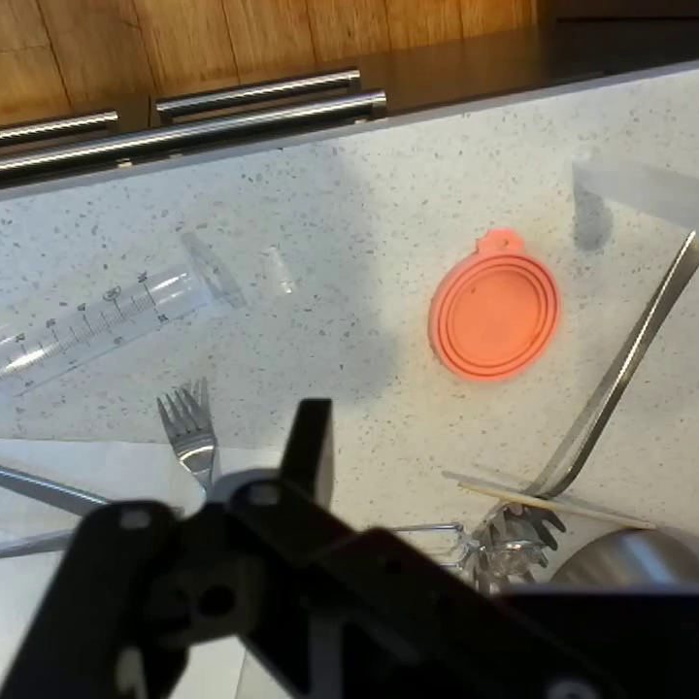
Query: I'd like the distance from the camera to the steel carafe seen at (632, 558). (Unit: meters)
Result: around 0.589 m
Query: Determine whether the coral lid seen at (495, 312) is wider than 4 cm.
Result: yes
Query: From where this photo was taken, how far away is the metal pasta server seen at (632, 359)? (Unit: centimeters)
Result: around 53.1 cm
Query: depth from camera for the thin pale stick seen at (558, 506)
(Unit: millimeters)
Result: around 545 mm
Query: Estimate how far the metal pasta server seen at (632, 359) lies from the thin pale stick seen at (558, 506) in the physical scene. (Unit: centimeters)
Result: around 12.5 cm
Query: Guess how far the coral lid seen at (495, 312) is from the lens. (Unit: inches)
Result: around 18.8 in
